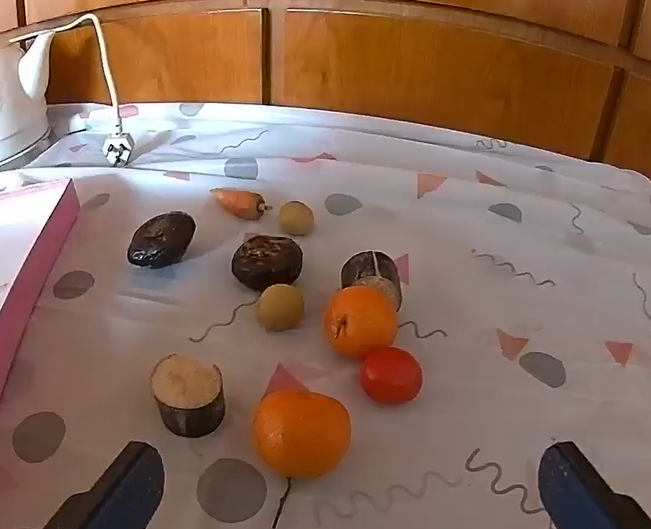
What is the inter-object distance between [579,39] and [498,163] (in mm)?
175

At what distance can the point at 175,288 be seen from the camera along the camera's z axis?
284mm

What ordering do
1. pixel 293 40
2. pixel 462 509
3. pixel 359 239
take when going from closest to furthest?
pixel 462 509, pixel 359 239, pixel 293 40

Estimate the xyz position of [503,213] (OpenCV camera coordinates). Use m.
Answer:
(0.149, -0.046, 0.366)

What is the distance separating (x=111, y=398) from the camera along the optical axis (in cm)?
20.9

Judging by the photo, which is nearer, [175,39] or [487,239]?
[487,239]

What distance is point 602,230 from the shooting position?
350 mm

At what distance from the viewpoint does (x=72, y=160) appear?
45.6 centimetres

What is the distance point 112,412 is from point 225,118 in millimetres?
382

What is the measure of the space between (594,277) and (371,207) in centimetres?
18.7

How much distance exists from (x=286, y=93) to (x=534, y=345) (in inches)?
15.29

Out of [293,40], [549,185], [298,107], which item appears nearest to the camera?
[549,185]

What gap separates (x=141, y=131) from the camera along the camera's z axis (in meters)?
0.51

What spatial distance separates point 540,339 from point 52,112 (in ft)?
2.08

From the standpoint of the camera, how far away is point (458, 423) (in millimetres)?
211

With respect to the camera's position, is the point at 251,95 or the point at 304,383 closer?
the point at 304,383

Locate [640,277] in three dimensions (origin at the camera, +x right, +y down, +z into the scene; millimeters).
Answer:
(233, 4, 284)

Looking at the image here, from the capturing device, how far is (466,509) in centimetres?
17.2

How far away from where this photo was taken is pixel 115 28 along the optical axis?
479 millimetres

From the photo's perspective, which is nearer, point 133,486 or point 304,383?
point 133,486

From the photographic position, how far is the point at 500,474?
0.613 ft

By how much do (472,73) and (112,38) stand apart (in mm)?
434

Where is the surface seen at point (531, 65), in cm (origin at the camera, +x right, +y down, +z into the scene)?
(21.7, -22.0, 42.6)
